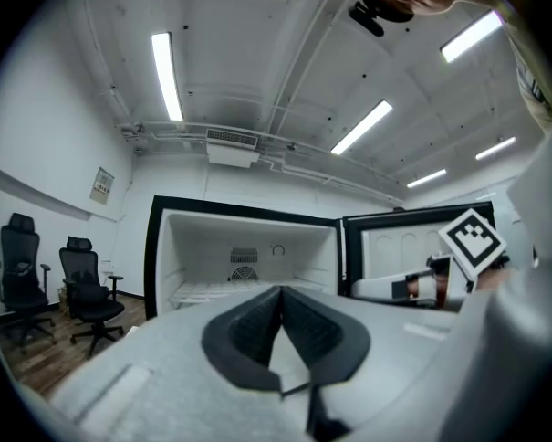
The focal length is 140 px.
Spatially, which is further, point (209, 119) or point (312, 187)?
point (312, 187)

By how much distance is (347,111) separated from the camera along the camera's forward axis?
1980 millimetres

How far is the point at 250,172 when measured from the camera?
2.781 meters

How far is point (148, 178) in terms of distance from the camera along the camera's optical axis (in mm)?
2079

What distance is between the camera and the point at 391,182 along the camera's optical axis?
3804mm

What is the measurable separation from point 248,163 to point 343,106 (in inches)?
81.58

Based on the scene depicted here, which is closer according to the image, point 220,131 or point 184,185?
point 220,131

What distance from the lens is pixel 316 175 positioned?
2.821m

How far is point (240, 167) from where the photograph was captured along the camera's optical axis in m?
2.735

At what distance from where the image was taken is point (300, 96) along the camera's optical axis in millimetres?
1783

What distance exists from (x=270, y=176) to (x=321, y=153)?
1.285m

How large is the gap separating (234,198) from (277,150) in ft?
4.191

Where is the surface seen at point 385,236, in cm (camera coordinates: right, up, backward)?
(24.4, -3.4, -26.0)

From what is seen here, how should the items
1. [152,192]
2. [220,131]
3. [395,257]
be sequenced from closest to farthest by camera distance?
[395,257] < [220,131] < [152,192]

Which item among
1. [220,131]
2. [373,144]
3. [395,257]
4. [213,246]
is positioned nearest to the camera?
[395,257]

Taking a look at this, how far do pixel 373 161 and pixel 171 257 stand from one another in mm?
4715

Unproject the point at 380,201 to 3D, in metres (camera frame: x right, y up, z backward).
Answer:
(3.583, 0.670, -4.083)

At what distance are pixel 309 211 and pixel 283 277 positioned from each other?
8.989 ft

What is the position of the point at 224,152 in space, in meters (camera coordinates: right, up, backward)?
(-0.894, 1.196, -2.185)

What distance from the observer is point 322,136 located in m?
2.639

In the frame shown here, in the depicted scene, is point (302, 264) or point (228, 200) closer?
point (302, 264)

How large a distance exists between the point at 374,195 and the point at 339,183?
160.6 centimetres

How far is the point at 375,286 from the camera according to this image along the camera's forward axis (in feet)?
0.471
